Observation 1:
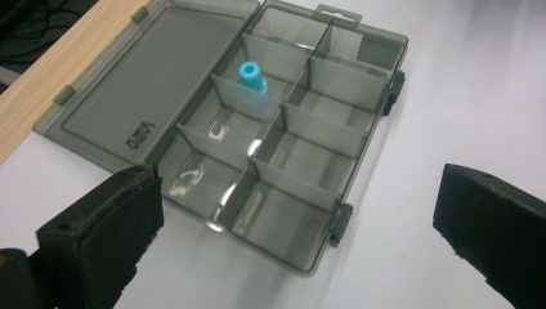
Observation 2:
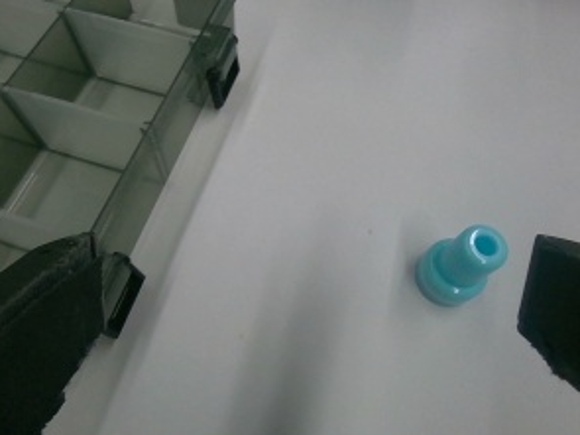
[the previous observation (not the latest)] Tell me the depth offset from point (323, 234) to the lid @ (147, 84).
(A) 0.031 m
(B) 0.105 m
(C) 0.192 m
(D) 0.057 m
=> B
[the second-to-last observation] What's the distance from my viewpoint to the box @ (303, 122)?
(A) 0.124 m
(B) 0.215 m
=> B
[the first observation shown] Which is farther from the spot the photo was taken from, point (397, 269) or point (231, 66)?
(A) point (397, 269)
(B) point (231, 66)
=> B
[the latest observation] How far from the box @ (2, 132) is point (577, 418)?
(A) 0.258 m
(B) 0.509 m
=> A
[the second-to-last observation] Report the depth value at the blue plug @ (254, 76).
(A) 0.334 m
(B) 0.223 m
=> B
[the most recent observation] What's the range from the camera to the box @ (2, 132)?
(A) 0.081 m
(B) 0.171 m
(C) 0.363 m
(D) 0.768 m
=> B
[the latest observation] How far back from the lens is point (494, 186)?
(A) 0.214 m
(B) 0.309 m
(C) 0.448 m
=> A
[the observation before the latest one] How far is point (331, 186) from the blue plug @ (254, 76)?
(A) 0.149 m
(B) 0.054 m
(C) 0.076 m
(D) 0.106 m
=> D
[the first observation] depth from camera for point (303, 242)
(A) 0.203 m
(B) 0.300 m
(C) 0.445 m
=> A
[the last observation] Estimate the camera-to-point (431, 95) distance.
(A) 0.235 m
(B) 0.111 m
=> A
